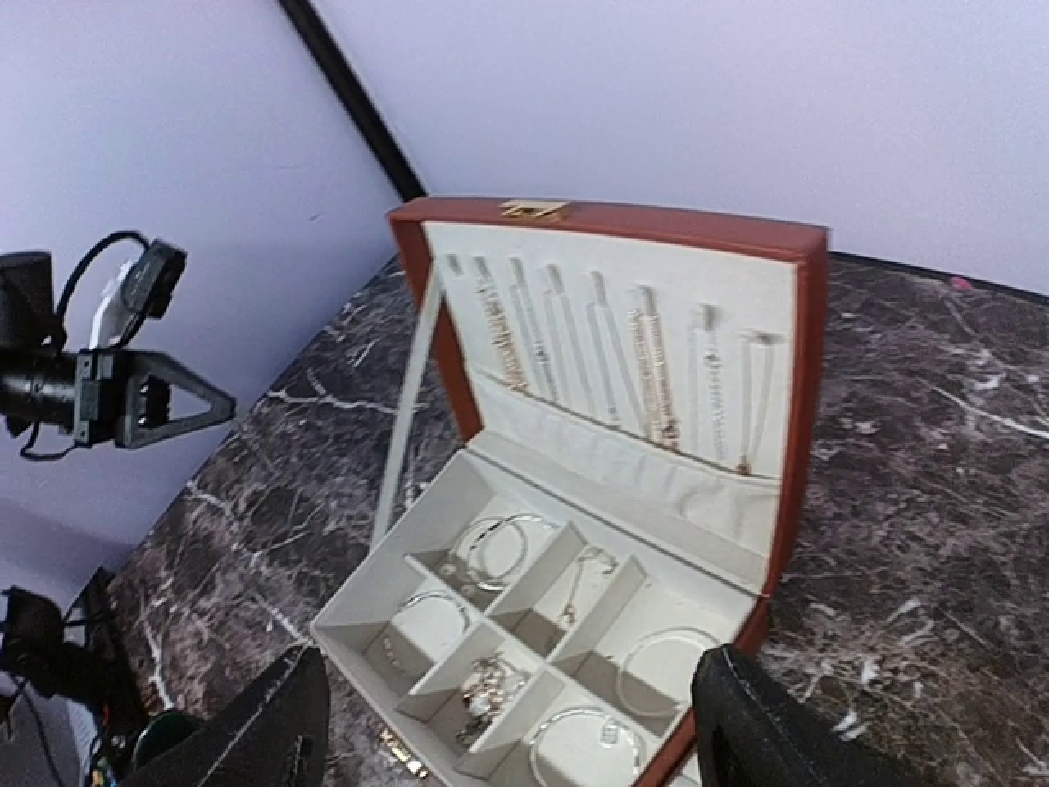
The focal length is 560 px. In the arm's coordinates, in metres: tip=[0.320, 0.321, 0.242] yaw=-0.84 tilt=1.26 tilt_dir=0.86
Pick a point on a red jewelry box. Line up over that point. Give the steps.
Red jewelry box: at (610, 218)
Spot straight below the gripper: (665, 765)
Gap right in the picture: about 0.037 m (as if seen from straight overhead; perspective puts the point's pixel left of the landing spot)
Gap up in the picture: about 0.161 m
Picture right, in the arm's axes = (cos(yaw), sin(yaw)) = (cos(-0.84), sin(-0.84)) = (0.667, -0.745)
Picture up, in the arm's axes = (-sin(yaw), cos(yaw)) = (0.745, 0.667)
Move = gap right * picture right + gap up * picture up = 0.037 * (0.667, -0.745) + 0.161 * (0.745, 0.667) = (0.145, 0.080) m
Goal = tip + move = (0.320, 0.321) + (0.145, 0.080) = (0.465, 0.401) m
Length of the move = sqrt(0.145^2 + 0.080^2) = 0.166 m
Lined up already (within 0.02 m)? 0.166 >= 0.02, so no
